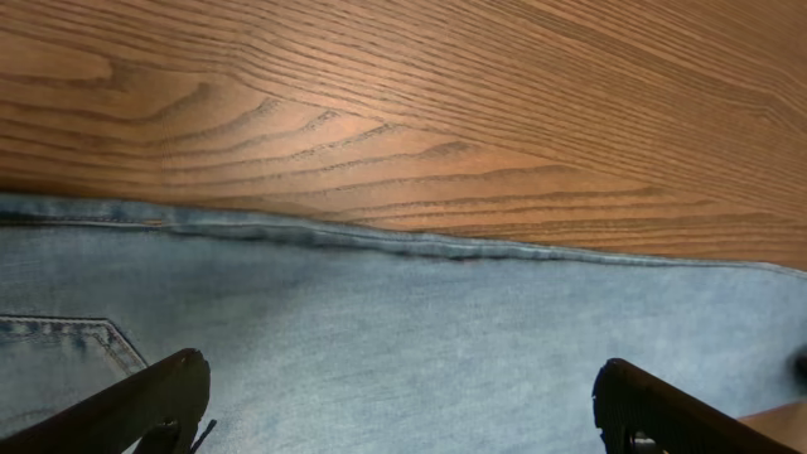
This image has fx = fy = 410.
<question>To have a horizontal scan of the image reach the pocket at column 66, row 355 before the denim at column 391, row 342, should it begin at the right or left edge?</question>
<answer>Left</answer>
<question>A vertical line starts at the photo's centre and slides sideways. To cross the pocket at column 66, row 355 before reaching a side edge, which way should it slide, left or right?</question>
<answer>Left</answer>
